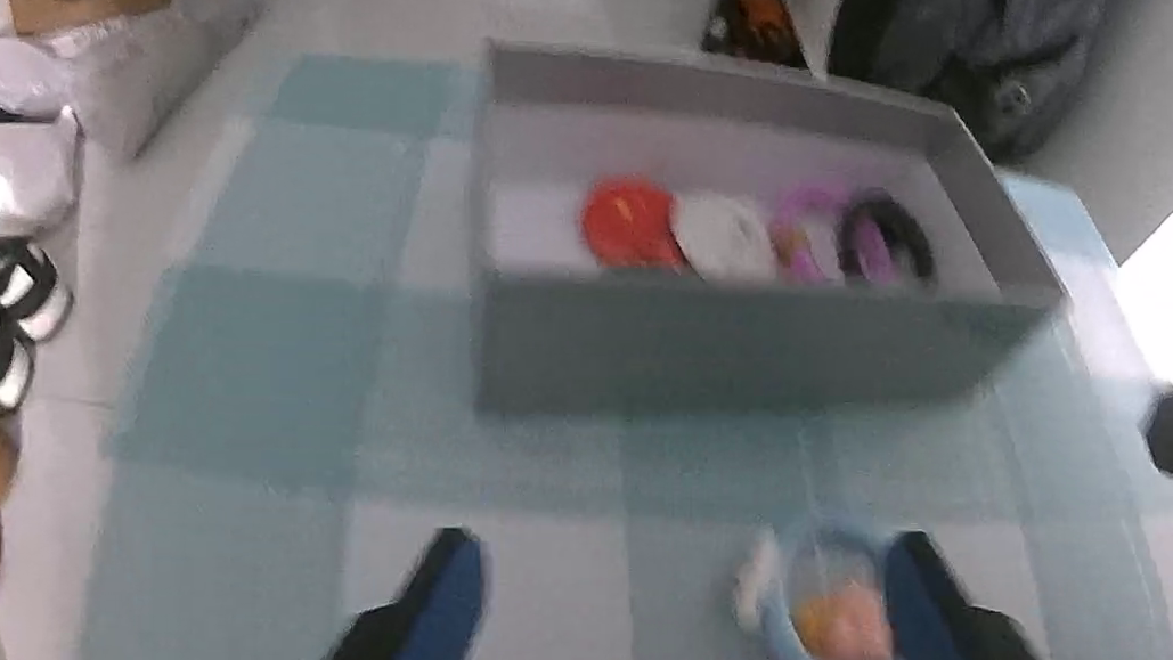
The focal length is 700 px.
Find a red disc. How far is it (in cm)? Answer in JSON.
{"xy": [626, 222], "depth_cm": 24.3}
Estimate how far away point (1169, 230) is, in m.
0.420
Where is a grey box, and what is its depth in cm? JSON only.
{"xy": [569, 336], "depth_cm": 16.8}
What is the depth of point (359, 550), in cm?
16.3
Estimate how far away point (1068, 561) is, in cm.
22.5
